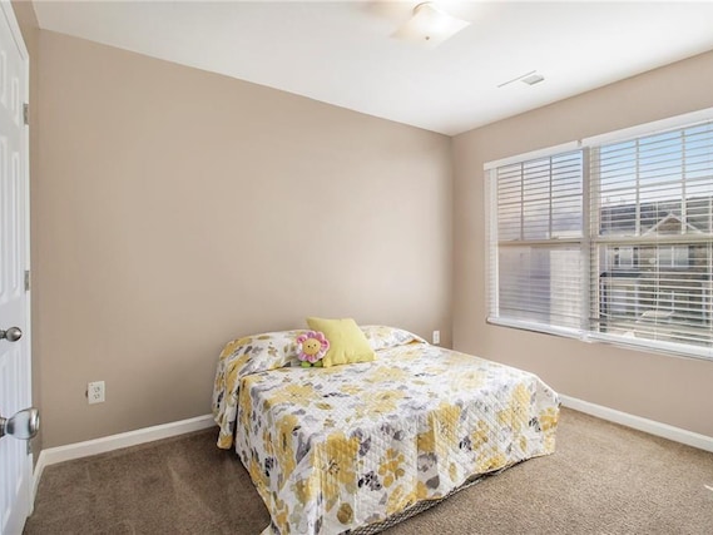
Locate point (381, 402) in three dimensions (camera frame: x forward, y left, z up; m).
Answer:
(1.99, -0.12, -0.68)

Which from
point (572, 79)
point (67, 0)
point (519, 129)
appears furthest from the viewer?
point (519, 129)

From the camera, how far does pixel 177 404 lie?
2639mm

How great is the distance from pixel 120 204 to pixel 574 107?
133 inches

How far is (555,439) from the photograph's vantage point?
2643 mm

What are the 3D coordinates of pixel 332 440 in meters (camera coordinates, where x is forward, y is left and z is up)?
(1.67, 0.10, -0.73)

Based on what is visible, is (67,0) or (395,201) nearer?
(67,0)

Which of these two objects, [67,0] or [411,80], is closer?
[67,0]

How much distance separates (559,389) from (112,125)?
3783 millimetres

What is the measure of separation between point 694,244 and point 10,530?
3843 mm

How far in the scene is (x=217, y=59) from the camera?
2.57 m

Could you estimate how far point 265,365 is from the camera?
2.43 m

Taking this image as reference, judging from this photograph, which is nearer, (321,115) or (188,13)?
(188,13)

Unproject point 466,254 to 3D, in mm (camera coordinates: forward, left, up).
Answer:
(4013, -1108, 126)

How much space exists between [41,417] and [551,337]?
3.64 m

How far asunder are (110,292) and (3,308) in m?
0.99

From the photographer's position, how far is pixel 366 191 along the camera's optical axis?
11.5 feet

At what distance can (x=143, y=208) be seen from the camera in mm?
2503

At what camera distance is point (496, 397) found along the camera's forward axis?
87.2 inches

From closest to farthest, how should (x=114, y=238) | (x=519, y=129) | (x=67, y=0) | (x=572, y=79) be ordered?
(x=67, y=0) < (x=114, y=238) < (x=572, y=79) < (x=519, y=129)

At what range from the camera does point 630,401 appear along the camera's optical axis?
2864 millimetres

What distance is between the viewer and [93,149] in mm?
2353

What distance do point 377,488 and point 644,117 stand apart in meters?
2.95
